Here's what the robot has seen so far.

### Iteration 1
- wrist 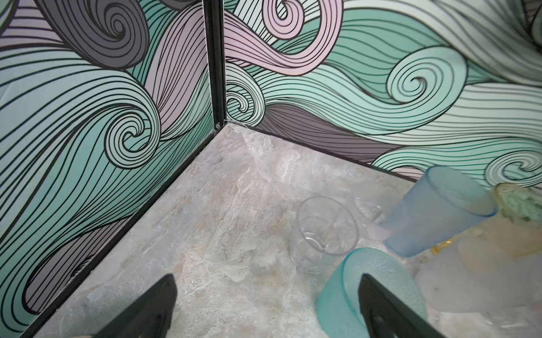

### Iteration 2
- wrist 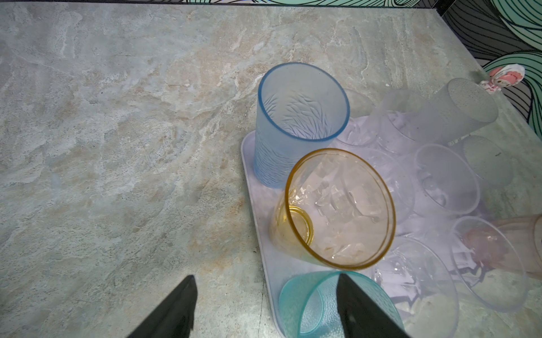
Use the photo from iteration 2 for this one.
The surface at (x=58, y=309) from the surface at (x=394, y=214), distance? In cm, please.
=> Measured in 3D, the distance from the surface at (x=58, y=309) to the surface at (x=394, y=214) is 33.7 cm.
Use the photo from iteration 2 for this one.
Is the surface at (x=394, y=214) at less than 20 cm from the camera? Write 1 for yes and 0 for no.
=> 1
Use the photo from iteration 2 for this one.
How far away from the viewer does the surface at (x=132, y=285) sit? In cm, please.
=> The camera's distance to the surface at (x=132, y=285) comes out to 21.8 cm.
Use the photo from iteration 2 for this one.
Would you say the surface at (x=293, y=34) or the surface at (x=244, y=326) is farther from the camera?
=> Given the surface at (x=293, y=34) and the surface at (x=244, y=326), the farther one from the lens is the surface at (x=293, y=34).
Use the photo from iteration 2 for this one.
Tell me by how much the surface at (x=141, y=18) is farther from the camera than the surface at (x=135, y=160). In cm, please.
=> The depth of the surface at (x=141, y=18) exceeds that of the surface at (x=135, y=160) by 10.4 cm.
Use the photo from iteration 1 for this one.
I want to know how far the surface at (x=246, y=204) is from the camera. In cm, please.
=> The surface at (x=246, y=204) is at a depth of 36.9 cm.
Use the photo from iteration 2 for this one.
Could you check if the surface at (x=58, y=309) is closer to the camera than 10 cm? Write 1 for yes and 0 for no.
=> 0
